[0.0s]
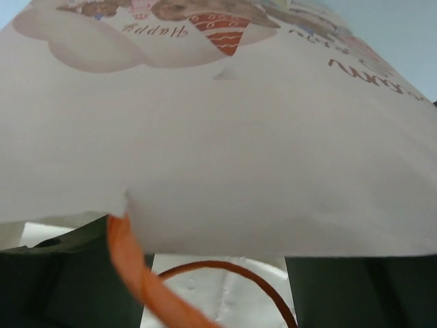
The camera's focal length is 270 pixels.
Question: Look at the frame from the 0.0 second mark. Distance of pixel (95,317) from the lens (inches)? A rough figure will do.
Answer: Roughly 3 inches.

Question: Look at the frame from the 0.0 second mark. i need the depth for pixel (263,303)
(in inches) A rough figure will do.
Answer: Around 14 inches.

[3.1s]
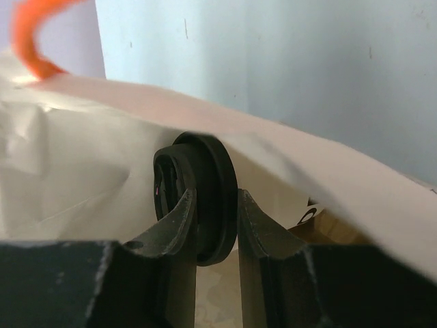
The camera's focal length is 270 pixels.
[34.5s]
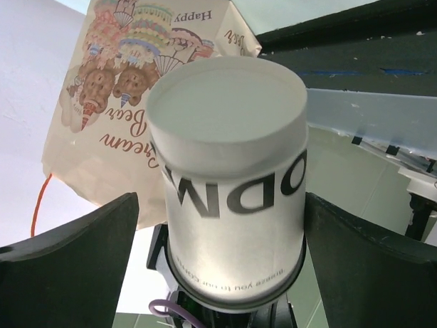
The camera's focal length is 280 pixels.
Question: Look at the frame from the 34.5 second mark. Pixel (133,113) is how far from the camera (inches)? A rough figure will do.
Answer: It's about 12 inches away.

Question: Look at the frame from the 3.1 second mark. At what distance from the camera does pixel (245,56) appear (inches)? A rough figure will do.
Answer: That's 13 inches.

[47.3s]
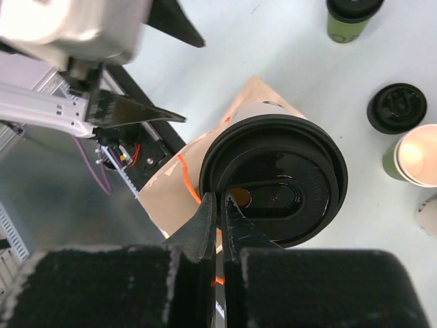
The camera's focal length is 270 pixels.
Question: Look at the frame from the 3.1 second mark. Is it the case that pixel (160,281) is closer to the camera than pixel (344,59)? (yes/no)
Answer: yes

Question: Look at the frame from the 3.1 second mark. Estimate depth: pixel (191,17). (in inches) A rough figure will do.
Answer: It's about 14 inches away.

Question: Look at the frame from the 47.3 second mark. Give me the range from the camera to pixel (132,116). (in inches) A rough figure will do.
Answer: 8 inches, roughly.

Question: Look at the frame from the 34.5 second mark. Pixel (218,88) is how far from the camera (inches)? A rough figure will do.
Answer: Roughly 4 inches from the viewpoint.

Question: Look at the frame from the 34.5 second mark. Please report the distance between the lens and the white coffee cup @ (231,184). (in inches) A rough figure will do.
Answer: Approximately 4 inches.

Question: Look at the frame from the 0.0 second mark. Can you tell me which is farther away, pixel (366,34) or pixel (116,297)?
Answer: Pixel (366,34) is deeper.

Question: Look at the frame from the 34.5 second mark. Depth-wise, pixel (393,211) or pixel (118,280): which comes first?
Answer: Pixel (118,280) is in front.

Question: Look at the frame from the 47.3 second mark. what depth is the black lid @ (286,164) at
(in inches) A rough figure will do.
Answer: Approximately 6 inches.

